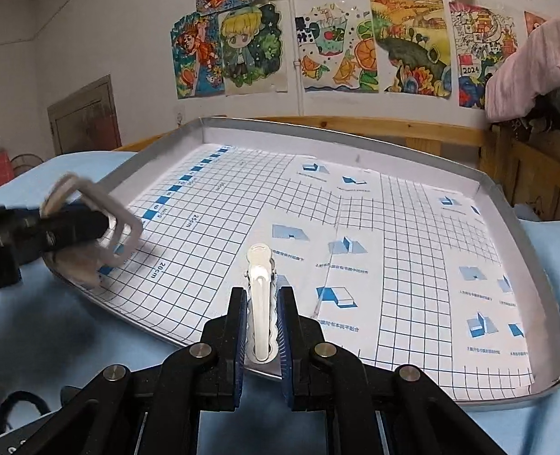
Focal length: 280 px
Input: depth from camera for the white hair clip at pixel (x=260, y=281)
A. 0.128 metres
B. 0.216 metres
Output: A
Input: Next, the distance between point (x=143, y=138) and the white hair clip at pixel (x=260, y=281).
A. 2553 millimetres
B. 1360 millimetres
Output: B
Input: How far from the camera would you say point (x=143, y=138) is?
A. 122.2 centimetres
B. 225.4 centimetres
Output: A
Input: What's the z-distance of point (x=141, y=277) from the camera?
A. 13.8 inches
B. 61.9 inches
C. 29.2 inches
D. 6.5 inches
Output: D
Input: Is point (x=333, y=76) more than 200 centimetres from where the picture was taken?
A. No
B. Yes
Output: A
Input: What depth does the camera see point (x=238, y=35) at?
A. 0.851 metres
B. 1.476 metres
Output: A
